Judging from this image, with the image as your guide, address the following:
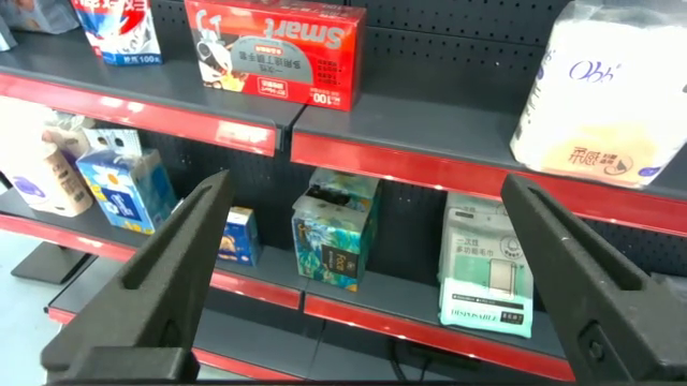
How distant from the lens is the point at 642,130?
35.9 centimetres

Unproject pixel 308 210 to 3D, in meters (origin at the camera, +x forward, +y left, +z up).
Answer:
(0.606, 0.059, -0.024)

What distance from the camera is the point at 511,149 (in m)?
0.441

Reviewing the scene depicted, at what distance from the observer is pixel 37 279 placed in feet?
3.750

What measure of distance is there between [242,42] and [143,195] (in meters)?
0.399

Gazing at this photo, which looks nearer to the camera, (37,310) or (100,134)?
(100,134)

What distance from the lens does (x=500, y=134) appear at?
46.9 cm

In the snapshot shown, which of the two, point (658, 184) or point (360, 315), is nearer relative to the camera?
point (658, 184)

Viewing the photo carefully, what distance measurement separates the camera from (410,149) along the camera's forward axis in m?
0.431

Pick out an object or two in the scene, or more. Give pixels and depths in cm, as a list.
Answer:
- teal box (335, 232): 60.4 cm

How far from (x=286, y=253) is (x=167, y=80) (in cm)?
39.9

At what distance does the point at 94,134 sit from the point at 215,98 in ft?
1.186

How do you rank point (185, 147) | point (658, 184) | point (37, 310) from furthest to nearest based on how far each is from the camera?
point (37, 310) > point (185, 147) > point (658, 184)

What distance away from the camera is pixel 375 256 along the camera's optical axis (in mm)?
770

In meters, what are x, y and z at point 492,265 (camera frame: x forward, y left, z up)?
(0.675, -0.284, -0.132)

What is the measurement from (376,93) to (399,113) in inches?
2.57

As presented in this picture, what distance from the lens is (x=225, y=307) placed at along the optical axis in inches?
39.20

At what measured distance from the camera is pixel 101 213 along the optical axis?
0.796m
